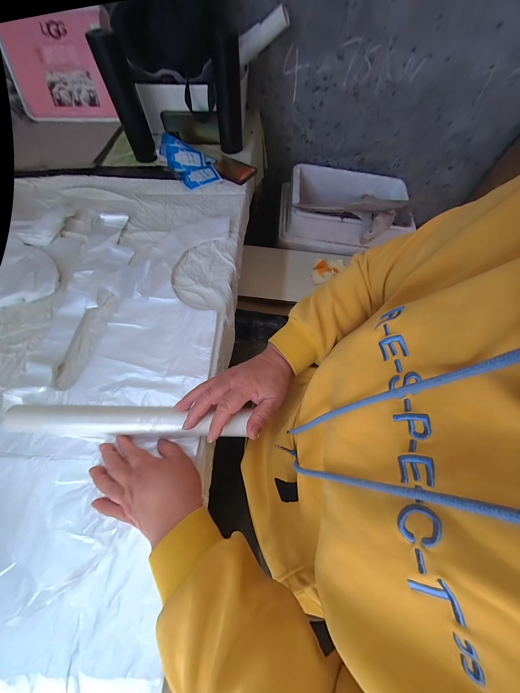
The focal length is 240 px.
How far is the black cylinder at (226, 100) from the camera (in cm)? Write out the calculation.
Endpoints: (224, 33), (231, 154)
Real size ≈ 30.9 cm
Size in the image = sqrt((231 - 224)^2 + (154 - 33)^2) = 121 px
Depth = focal length * real size / size in the image = 240 * 30.9 / 121 = 61.3 cm
